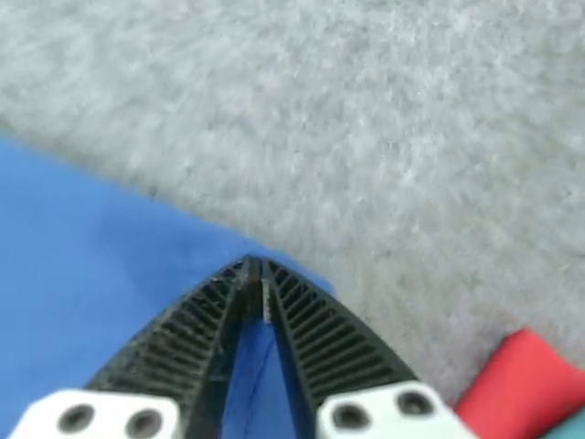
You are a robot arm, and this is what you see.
Query: Which object, the spot at pixel (x=92, y=40) or the spot at pixel (x=478, y=300), has more distance to the camera?
Result: The spot at pixel (x=478, y=300).
Query: What's the z-distance of the spot at pixel (x=409, y=344) from the camera?
Result: 14.1 centimetres.
Query: Need depth of the spot at pixel (x=539, y=229) from the camera.
Result: 14.0 centimetres.
Query: what depth is the spot at pixel (x=432, y=82) at
Result: 13.0 centimetres.
Query: Compute the norm of the vector from the spot at pixel (x=539, y=229) to the spot at pixel (x=92, y=40).
Result: 15.2 centimetres.
Query: For this image, is the spot at pixel (x=87, y=240) less than 6 centimetres away from the camera? (yes/no)
Result: No.
Query: In this image, is the spot at pixel (x=363, y=28) over 5 centimetres away from the camera? (yes/no)
Result: Yes.
